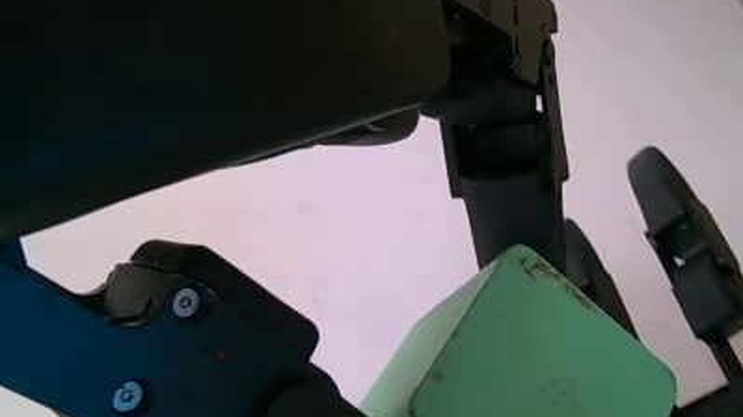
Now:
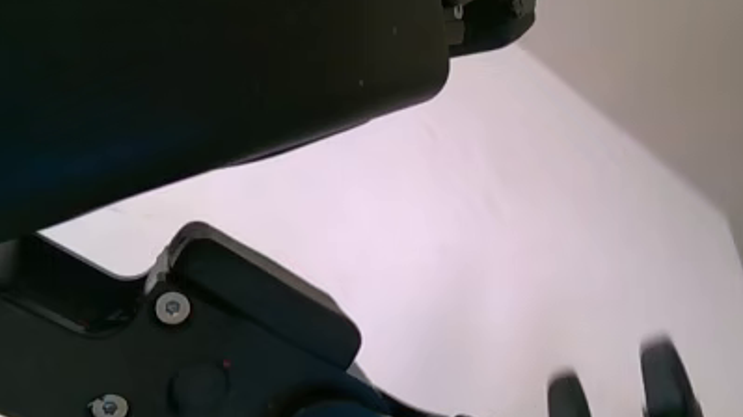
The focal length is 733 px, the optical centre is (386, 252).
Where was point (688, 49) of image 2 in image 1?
out of view
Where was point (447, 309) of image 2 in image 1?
[434, 190]
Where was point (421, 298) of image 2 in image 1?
[399, 189]
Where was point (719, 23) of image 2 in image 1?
out of view
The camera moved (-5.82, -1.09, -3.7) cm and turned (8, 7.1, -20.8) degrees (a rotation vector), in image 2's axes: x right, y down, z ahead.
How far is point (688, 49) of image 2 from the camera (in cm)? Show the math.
Match in image 1: out of view, so can't triangulate
Depth ≈ 71.8 cm
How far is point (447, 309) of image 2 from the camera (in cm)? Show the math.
Match in image 1: (434, 190)
Lens distortion: small
Without the rotation = (434, 190) rotated by (-8, -7.1, 20.8) degrees = (345, 295)
Parallax in x = 345 − 447 = -102 px
Pixels from centre = 345 − 386 = -41 px
Depth = (focal length × move right − pixels from centre × move ahead) / parallax = (733 × (-5.82) − (-41) × (-3.7)) / (-102) = (-4266.06 − 151.7) / (-102) = -4417.76 / (-102) = 43.3 cm
